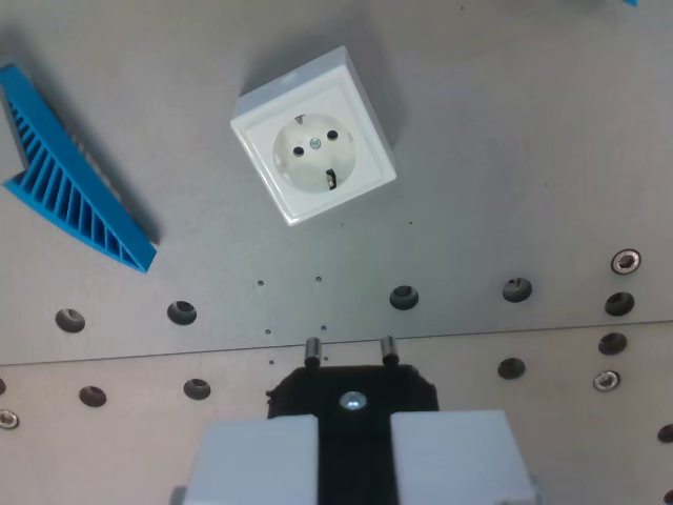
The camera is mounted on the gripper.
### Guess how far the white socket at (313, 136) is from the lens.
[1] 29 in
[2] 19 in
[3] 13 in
3

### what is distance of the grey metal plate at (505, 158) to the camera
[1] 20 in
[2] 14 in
2

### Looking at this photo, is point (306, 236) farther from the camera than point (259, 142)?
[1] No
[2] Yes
2

